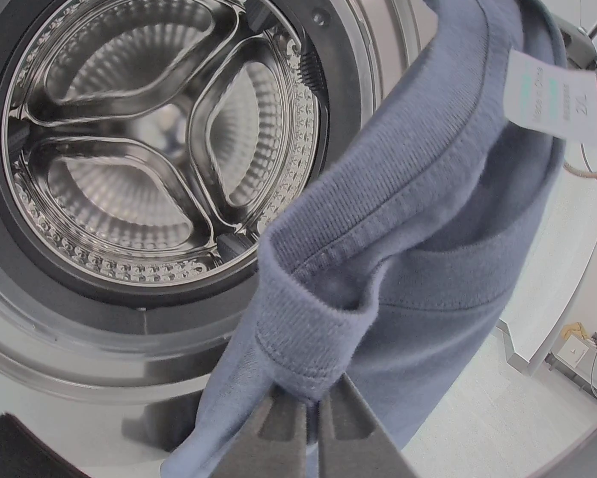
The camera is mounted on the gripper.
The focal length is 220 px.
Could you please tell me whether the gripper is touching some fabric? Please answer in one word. Yes
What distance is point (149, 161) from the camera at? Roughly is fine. The camera is 33 cm from point (149, 161).
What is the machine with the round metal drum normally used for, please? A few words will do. Washing or drying clothes
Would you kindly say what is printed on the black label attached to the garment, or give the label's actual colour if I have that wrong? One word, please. White
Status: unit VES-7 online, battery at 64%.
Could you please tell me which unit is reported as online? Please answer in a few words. Unit VES-7
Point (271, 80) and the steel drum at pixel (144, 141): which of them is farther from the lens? Point (271, 80) is more distant.
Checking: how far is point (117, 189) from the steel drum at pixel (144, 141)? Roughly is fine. 10 cm or so.
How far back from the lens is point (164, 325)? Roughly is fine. I'd say 16 cm.
